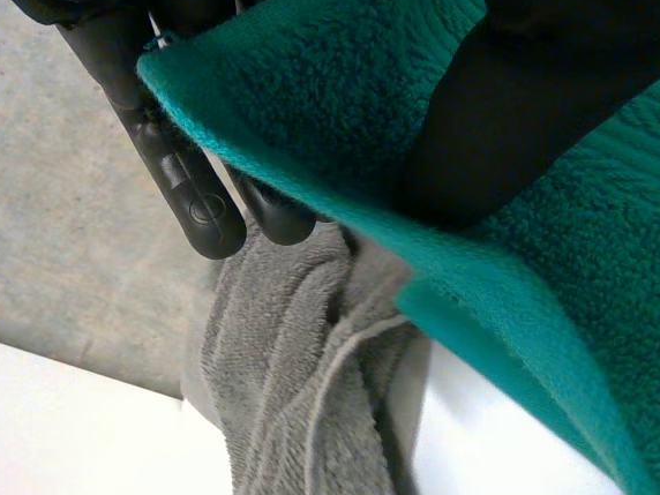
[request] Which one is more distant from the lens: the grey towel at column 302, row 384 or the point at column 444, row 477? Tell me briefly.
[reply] I'd go with the grey towel at column 302, row 384.
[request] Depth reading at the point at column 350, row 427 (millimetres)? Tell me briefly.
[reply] I'd say 183 mm.
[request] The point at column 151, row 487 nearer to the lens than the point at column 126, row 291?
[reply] Yes
